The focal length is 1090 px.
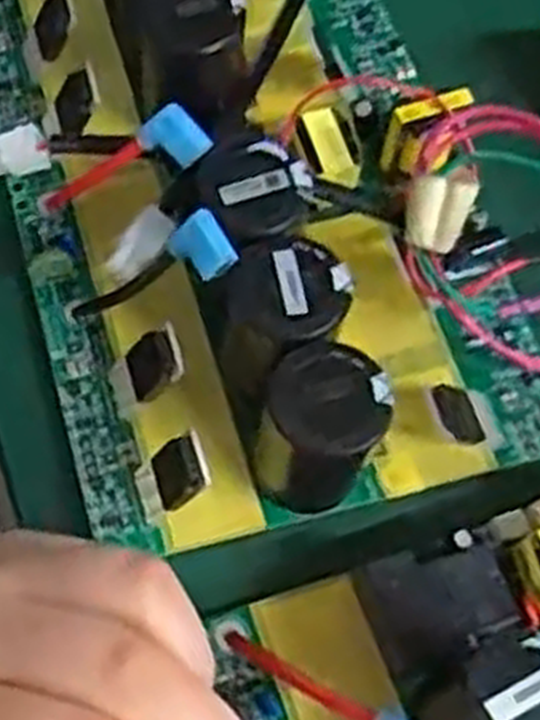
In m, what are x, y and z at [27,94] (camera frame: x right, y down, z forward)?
(-0.079, -0.087, 0.347)

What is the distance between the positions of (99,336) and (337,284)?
80 millimetres

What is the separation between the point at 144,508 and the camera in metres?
0.299

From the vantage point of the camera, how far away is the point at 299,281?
27.5 centimetres

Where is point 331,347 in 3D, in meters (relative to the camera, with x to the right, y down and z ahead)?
(0.014, -0.003, 0.268)

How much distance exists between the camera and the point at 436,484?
0.312 meters

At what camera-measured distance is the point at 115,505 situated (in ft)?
0.981

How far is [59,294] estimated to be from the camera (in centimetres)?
32.1

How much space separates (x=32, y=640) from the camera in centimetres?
24.2

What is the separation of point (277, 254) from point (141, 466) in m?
0.073

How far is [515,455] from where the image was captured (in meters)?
0.317

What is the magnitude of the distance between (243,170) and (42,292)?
7.6 centimetres

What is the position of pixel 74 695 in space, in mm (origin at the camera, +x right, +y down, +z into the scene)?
(-42, 71, 232)

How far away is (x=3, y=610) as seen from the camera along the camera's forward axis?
0.249 metres

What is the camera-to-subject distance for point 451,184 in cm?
29.7

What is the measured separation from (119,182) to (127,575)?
0.138 meters

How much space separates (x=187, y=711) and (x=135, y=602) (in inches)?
1.02

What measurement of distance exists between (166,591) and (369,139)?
16.4cm
